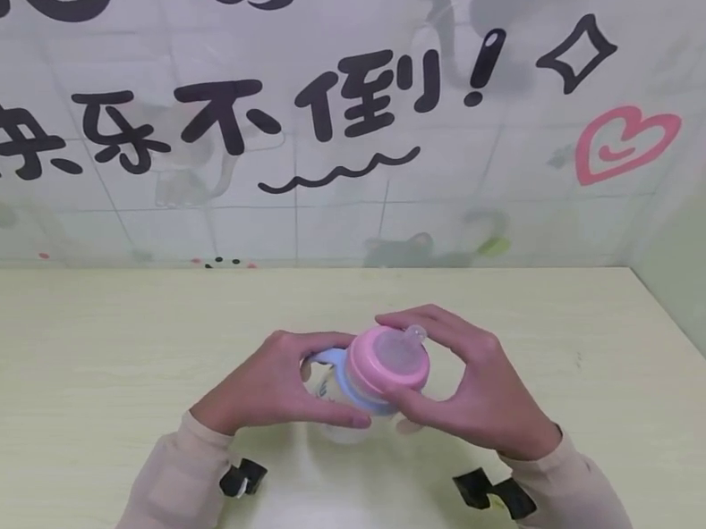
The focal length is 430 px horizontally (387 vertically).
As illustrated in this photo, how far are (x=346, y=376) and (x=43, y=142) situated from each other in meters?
0.431

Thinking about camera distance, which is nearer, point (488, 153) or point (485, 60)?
point (485, 60)

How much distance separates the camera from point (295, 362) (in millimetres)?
361

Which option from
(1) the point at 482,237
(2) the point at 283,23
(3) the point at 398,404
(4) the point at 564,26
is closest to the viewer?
(3) the point at 398,404

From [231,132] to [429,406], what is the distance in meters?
0.364

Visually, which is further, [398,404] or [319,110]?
[319,110]

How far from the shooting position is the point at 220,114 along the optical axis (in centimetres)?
44.1

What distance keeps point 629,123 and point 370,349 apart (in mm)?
435

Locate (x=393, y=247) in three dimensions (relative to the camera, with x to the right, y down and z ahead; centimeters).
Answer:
(5.9, -2.9, 65.6)

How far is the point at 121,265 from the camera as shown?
0.622 metres

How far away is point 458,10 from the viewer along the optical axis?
40.9cm

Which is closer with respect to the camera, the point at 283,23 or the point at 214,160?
the point at 283,23

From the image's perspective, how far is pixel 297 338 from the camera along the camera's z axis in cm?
36.9

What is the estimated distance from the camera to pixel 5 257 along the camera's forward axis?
1.897 feet

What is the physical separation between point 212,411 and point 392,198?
370mm

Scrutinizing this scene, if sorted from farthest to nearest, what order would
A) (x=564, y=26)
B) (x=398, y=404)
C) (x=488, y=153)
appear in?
(x=488, y=153) → (x=564, y=26) → (x=398, y=404)

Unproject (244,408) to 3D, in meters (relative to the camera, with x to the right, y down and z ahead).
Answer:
(-0.089, 0.130, 0.349)

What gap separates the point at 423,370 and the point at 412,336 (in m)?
0.035

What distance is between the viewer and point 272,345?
0.369 m

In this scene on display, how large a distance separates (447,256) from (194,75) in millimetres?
452

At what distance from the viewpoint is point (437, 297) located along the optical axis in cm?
65.7

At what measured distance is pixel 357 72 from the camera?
1.397 ft

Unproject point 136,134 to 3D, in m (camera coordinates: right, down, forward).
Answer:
(-0.242, -0.162, 0.445)
